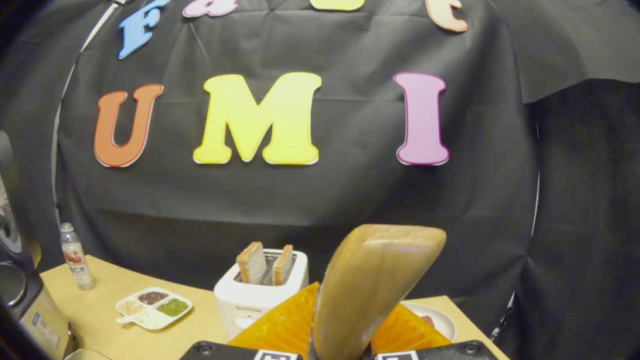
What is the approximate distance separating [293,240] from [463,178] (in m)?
0.537

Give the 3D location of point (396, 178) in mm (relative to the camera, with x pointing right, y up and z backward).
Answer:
(207, 7, -657)

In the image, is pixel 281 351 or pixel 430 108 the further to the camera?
pixel 430 108

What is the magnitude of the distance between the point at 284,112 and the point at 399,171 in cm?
36.7

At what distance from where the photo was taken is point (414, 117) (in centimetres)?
64.8

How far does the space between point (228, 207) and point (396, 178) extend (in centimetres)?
46.9

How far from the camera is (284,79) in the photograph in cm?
67.3

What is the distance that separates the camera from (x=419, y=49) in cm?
66.2

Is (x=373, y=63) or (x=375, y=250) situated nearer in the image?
(x=375, y=250)

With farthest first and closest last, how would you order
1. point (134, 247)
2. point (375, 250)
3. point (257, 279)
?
point (134, 247) > point (257, 279) > point (375, 250)

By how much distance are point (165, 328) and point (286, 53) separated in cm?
87.0

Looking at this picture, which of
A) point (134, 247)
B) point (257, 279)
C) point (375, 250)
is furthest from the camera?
point (134, 247)

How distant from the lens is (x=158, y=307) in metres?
0.399

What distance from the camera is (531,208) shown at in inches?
24.19

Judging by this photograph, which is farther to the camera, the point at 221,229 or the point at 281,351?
the point at 221,229

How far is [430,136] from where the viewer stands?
0.645 metres

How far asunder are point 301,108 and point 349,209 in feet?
1.129

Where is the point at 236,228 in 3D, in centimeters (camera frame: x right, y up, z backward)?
(-22.8, -14.7, -64.2)

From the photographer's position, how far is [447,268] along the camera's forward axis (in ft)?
2.194

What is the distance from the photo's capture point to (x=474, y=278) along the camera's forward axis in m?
0.661

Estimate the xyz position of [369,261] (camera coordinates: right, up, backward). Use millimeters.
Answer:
(14, -26, -65)

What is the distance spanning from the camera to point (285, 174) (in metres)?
0.661

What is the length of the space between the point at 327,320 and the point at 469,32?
3.407 feet
